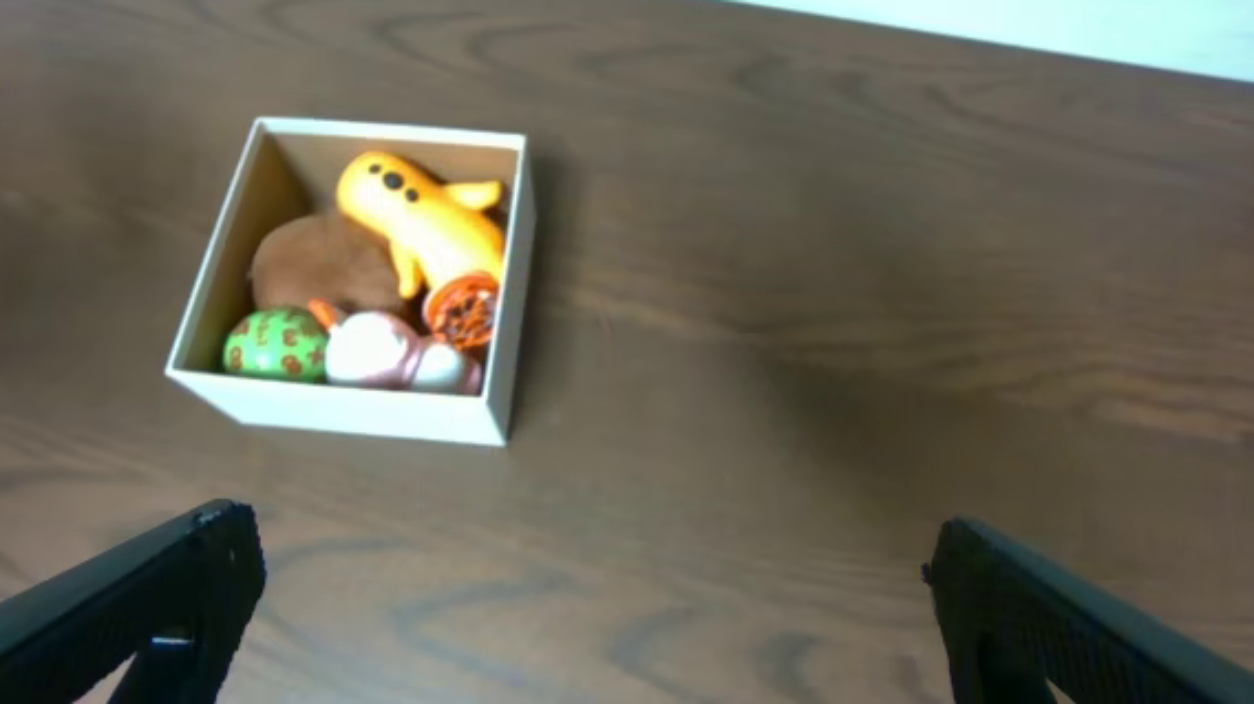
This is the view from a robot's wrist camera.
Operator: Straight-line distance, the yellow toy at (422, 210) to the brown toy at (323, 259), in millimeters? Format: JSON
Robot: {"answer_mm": 71}
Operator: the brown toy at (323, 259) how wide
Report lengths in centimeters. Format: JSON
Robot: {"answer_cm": 8.4}
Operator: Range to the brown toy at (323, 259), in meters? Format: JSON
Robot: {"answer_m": 0.456}
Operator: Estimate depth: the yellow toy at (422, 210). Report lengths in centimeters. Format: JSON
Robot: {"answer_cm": 48.0}
